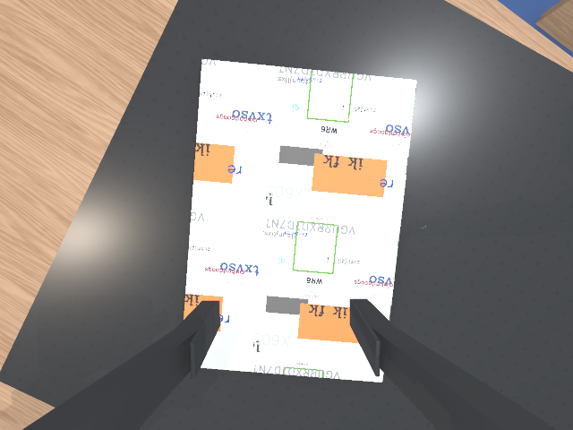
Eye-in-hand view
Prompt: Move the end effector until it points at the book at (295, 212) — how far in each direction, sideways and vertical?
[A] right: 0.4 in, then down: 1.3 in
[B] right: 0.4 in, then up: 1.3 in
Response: B

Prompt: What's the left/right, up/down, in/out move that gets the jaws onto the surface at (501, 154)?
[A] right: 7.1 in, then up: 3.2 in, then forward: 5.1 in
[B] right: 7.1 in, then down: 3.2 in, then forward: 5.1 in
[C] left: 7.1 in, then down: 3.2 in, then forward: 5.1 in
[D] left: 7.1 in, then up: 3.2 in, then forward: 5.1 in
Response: A

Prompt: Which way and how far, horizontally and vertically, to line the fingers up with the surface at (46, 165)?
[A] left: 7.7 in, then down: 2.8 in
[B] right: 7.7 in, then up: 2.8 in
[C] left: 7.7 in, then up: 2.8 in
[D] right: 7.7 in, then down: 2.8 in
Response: C

